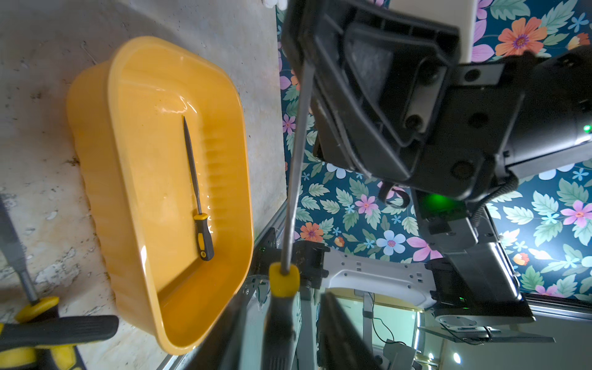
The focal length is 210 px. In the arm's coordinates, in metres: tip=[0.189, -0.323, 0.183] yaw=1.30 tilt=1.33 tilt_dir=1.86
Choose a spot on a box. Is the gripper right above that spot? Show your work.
Box: pixel (163, 203)
Going straight down, the gripper lands at: (48, 270)
Offset right in the image ≈ 0.088 m
Offset up in the image ≈ 0.043 m
Image right, in the arm's axes = (cos(yaw), sin(yaw)) = (cos(1.30), sin(1.30)) = (0.267, 0.964)
Image up, in the arm's axes = (-sin(yaw), cos(yaw)) = (-0.964, 0.267)
Move = offset right × image right + offset up × image up = 0.088 × (0.267, 0.964) + 0.043 × (-0.964, 0.267) = (-0.018, 0.096) m
Goal = tip + move = (0.189, -0.323) + (-0.018, 0.096) = (0.171, -0.227) m
Distance to move = √((-0.018)² + 0.096²) = 0.098 m
Lined up (within 0.02 m)? 0.098 ≥ 0.02, so no
